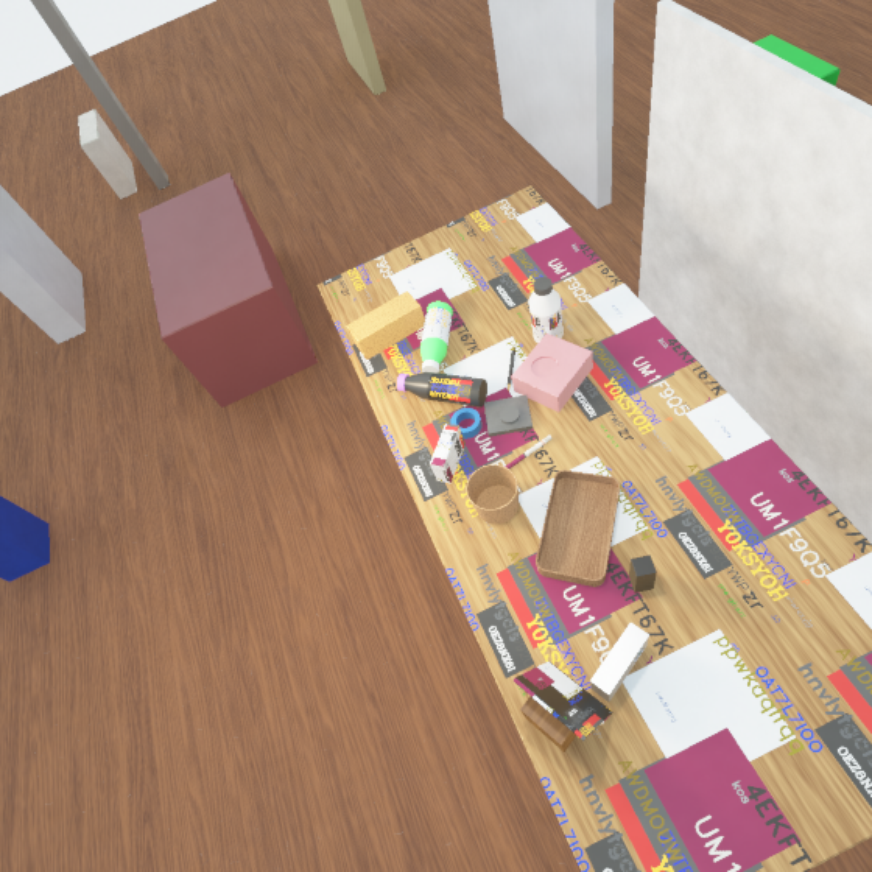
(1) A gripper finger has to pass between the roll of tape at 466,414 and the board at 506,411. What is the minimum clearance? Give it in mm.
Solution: 9 millimeters
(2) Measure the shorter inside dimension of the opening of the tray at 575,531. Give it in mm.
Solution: 89 millimeters
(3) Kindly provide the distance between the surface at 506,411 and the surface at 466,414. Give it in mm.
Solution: 69 millimeters
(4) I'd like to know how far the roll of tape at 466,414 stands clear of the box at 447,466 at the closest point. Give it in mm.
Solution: 9 millimeters
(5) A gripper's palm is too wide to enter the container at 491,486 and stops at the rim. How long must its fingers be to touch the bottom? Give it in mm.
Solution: 54 millimeters
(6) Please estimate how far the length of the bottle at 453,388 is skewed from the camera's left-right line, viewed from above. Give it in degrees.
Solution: 19°
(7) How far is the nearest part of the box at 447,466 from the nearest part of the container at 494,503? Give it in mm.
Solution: 47 millimeters
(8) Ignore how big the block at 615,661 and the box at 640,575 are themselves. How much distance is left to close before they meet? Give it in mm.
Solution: 54 millimeters
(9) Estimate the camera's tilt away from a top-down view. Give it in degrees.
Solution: 35°
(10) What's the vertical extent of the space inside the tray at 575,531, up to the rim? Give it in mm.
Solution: 21 millimeters
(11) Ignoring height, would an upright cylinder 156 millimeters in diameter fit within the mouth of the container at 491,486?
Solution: no
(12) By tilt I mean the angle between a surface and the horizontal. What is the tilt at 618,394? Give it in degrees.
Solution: 0°
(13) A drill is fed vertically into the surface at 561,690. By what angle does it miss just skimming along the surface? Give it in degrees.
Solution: 28°
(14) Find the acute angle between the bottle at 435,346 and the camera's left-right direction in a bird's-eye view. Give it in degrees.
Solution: 83°
